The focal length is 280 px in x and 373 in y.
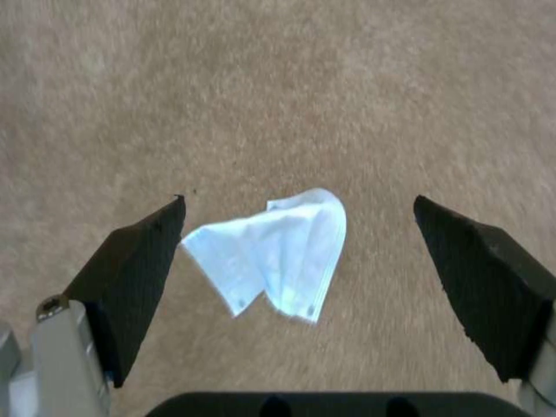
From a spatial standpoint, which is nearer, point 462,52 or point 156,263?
point 156,263

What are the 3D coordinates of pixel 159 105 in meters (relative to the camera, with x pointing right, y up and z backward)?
(-0.129, 0.084, -0.305)

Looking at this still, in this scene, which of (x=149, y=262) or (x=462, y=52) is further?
(x=462, y=52)

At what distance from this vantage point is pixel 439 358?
0.916 feet

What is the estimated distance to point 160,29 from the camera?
328mm

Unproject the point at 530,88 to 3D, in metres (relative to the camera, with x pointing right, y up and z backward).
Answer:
(0.319, 0.114, -0.355)

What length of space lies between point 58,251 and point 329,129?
287 mm

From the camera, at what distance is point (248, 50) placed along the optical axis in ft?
1.082

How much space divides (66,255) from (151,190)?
90mm

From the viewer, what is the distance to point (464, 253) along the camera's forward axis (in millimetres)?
95

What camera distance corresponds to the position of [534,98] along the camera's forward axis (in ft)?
1.156

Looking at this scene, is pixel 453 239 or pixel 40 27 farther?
pixel 40 27

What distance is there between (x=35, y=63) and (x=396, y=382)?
457mm

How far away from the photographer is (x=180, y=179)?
11.28 inches

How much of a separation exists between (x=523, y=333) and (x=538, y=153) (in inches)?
14.43

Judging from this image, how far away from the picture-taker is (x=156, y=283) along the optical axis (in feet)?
0.319

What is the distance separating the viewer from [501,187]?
0.325m

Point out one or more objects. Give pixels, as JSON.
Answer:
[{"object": "blue mask", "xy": [278, 252]}]
